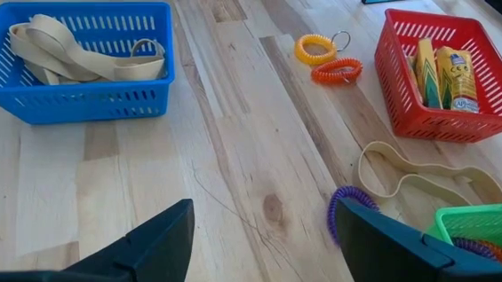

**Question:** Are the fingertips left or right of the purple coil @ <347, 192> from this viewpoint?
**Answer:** left

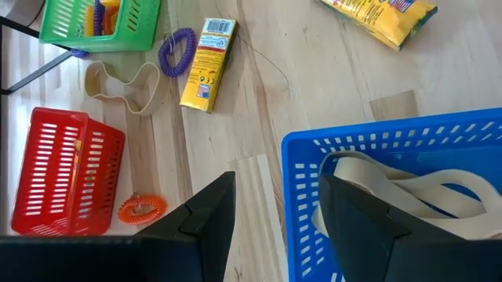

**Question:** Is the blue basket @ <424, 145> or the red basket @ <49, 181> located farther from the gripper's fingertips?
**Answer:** the red basket

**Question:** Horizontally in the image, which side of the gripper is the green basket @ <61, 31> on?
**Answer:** left

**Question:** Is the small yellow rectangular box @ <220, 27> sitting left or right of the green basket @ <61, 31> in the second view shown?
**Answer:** right

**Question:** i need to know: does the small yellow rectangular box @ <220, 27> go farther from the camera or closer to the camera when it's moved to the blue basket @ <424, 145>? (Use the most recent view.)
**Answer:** closer

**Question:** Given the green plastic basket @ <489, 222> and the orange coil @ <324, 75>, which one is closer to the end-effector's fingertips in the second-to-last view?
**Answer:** the green plastic basket

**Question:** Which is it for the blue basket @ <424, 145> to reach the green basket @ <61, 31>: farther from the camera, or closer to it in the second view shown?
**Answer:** farther

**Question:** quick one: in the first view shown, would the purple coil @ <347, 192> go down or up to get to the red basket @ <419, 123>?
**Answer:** up

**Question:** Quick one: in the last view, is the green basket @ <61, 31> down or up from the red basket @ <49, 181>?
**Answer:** up

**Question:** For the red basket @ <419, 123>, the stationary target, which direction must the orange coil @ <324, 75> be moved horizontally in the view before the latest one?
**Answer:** right

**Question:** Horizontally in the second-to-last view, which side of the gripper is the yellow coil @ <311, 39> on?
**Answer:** right

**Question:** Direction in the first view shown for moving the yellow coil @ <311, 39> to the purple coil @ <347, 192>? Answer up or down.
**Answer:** down

